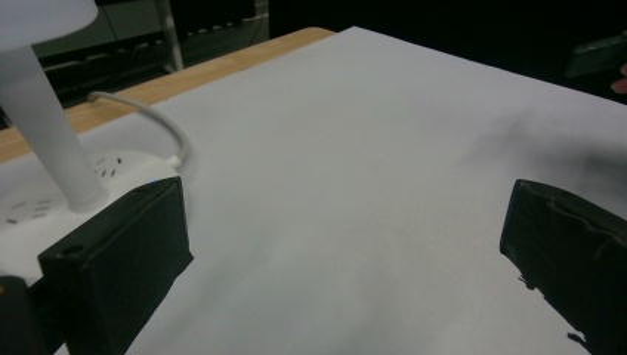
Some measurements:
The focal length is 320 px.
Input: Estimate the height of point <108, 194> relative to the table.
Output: 3.2 cm
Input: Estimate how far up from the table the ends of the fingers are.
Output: 11.3 cm
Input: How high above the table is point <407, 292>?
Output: 0.0 cm
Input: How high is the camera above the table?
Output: 19.5 cm
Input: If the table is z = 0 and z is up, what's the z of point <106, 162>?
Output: 3.1 cm
